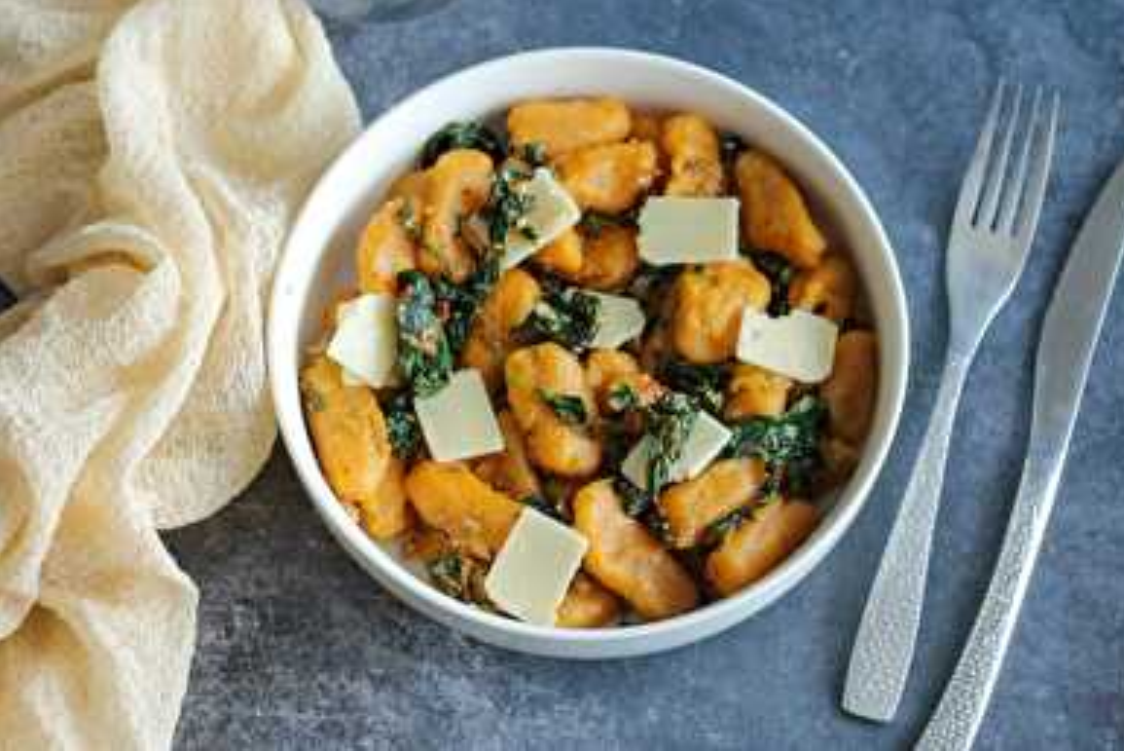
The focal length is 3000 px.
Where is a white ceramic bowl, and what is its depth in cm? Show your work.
Position in the image: (489, 97)
Endpoints: (278, 267), (909, 349)
Span in pixels = sqrt((909 - 278)^2 + (349 - 267)^2) = 636 px
Actual span ≈ 19.3 cm
Depth = focal length * actual span / span in pixels = 3000 * 19.3 / 636 = 91.0 cm
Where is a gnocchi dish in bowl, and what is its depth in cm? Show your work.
Position in the image: (585, 349)
Endpoints: (270, 343), (900, 360)
Span in pixels = sqrt((900 - 270)^2 + (360 - 343)^2) = 630 px
Actual span ≈ 18.6 cm
Depth = focal length * actual span / span in pixels = 3000 * 18.6 / 630 = 88.6 cm
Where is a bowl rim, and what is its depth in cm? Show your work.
Position in the image: (494, 620)
Endpoints: (272, 305), (886, 451)
Span in pixels = sqrt((886 - 272)^2 + (451 - 305)^2) = 631 px
Actual span ≈ 17.9 cm
Depth = focal length * actual span / span in pixels = 3000 * 17.9 / 631 = 85.1 cm
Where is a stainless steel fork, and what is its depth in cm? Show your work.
Position in the image: (973, 308)
Endpoints: (868, 717), (1037, 92)
Span in pixels = sqrt((1037 - 868)^2 + (717 - 92)^2) = 647 px
Actual span ≈ 20.0 cm
Depth = focal length * actual span / span in pixels = 3000 * 20.0 / 647 = 92.7 cm
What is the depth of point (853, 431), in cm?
88.6
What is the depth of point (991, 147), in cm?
95.0
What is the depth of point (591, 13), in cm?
97.3
